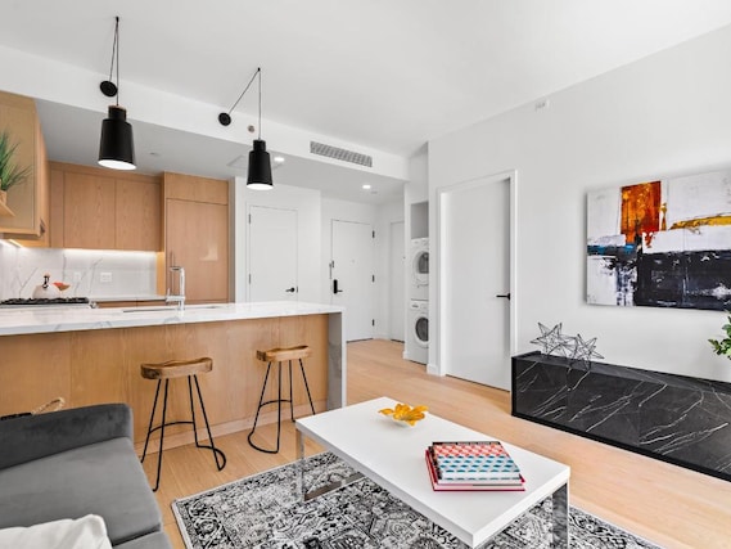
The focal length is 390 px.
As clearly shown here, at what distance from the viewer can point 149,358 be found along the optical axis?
259cm

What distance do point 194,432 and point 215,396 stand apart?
0.26 metres

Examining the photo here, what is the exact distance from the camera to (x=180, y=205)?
4.81 m

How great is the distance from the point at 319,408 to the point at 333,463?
0.99 m

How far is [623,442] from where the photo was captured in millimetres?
2596

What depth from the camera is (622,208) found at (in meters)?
2.97

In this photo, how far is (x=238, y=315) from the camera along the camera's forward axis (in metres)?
2.68

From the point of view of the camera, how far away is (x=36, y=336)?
2.24 m

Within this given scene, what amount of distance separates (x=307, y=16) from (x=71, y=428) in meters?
2.53

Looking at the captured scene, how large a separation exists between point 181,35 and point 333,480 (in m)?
2.97

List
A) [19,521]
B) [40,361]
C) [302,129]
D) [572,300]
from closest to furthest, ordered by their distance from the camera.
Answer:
[19,521] < [40,361] < [572,300] < [302,129]

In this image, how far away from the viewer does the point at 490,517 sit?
1164 mm

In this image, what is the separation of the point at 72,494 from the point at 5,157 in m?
2.51

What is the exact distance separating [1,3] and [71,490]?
2782mm

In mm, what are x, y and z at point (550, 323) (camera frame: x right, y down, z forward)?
(1653, 436, 3445)

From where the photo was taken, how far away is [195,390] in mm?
2765

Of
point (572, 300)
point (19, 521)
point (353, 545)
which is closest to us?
point (19, 521)

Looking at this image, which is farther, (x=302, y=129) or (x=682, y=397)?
(x=302, y=129)

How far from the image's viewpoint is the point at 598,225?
310cm

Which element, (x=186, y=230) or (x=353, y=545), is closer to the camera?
(x=353, y=545)

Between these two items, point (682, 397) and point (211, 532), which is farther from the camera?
point (682, 397)

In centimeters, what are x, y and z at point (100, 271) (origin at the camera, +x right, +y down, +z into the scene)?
(-324, -3, 481)

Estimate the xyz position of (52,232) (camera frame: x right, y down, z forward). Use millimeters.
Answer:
(-3434, -465, 4301)
